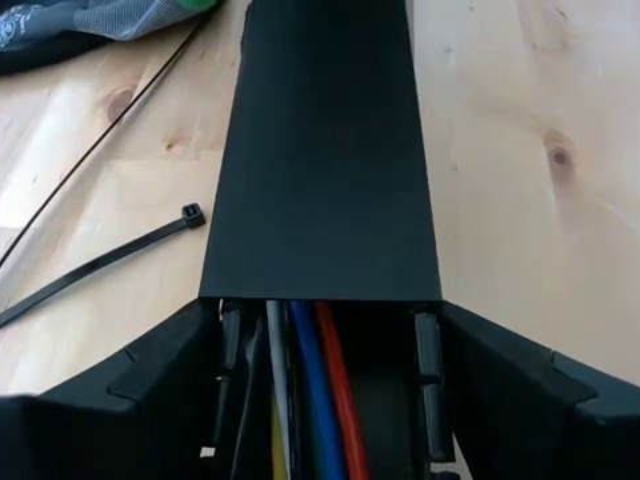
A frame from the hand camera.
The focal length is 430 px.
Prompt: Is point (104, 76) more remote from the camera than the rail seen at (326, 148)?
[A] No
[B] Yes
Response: [B]

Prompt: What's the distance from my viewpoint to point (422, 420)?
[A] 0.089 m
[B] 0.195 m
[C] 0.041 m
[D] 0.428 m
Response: [A]

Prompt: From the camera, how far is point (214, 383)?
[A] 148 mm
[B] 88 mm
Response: [B]

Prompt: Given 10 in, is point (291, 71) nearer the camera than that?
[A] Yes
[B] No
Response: [A]

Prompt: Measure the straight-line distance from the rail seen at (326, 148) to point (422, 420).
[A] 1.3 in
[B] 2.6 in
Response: [B]

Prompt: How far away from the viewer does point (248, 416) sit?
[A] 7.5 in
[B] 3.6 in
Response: [B]

